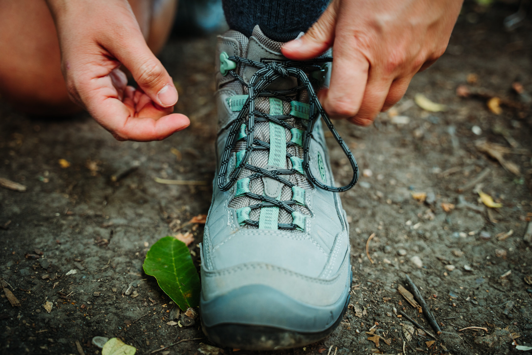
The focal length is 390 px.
7.7cm wide hole, the gray hiking boot near (274, 204) pass or not
A. No
B. Yes
A
Give me the width of the small stick near (424, 306), please. Answer in cm.
0.5cm
If I drew a straight line from the rubber toe bumper near (267, 319) to the small stick near (424, 306), how long would it be?
A. 9.8cm
B. 14.4cm
B
Is the rubber toe bumper farther from the camera than the small stick near (424, 306), or is it the other way around?
A. the small stick
B. the rubber toe bumper
A
Could you estimate how far the gray hiking boot near (274, 204) is from the camera?
A. 56.8cm
B. 29.9cm
B
Tell me how long the rubber toe bumper is, end to end.
A. 18.4cm
B. 8.7cm
B
